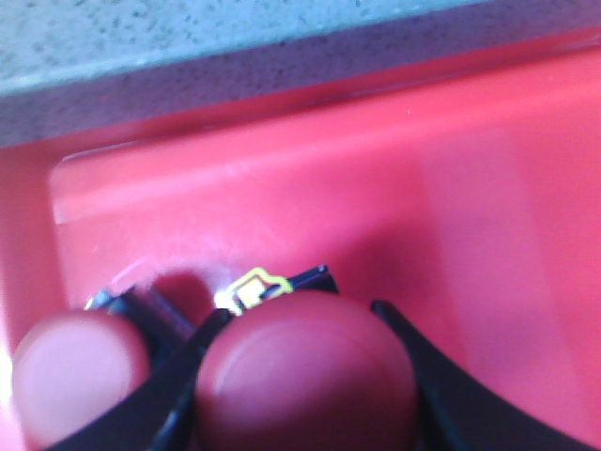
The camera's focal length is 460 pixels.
What's the distance to the point at (61, 162) from the camera position? In m, please. approximately 0.205 m
Please determine how far apart the point at (292, 435) and the point at (312, 64) are. In m, please. approximately 0.135 m
Measure the point at (97, 368) to the point at (287, 321), straight line. In m, please. approximately 0.073 m
Measure how much further back the point at (103, 315) is relative to the point at (287, 321). In m, please. approximately 0.051 m
